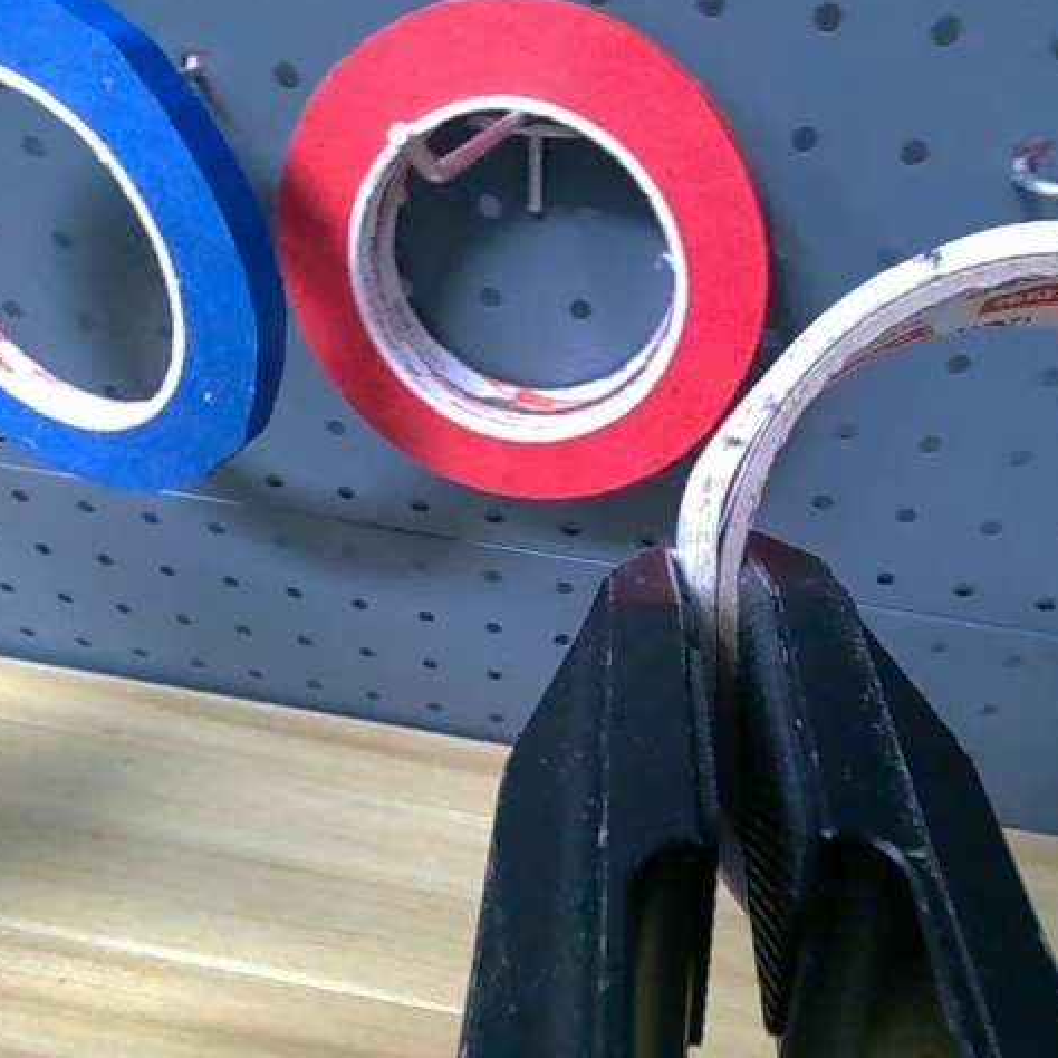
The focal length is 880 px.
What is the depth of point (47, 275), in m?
0.263
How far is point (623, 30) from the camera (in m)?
0.178
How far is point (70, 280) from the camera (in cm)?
26.3
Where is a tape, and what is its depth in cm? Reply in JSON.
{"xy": [561, 63], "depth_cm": 18.3}
